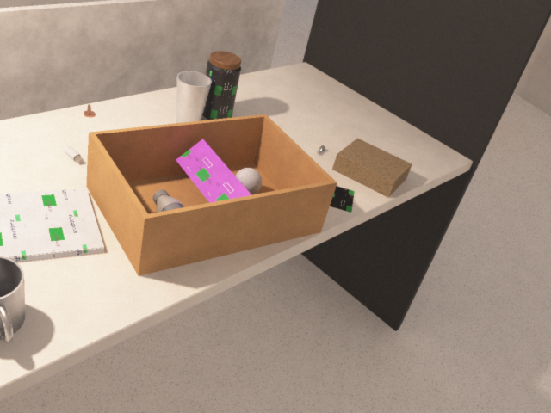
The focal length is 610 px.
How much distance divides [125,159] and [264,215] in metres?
0.298

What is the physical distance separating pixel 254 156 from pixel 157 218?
1.434ft

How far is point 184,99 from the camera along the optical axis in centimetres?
136.2

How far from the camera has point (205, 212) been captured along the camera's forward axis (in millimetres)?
987

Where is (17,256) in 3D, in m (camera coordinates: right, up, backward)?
(-0.407, -0.079, -0.956)

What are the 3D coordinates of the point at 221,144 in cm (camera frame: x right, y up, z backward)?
(-11.2, 12.8, -126.3)

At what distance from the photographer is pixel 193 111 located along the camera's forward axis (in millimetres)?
1381

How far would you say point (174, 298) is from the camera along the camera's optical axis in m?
0.969

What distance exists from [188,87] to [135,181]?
0.885ft

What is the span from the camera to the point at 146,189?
3.879 ft

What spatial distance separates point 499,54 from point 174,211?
93.9 centimetres

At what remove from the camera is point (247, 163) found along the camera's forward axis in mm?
1337

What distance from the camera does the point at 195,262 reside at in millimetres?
1048

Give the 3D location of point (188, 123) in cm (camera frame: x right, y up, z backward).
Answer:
(-17.0, 16.3, -118.8)

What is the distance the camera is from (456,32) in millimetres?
1522

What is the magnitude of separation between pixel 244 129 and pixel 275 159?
0.293 feet

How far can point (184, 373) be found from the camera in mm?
1647
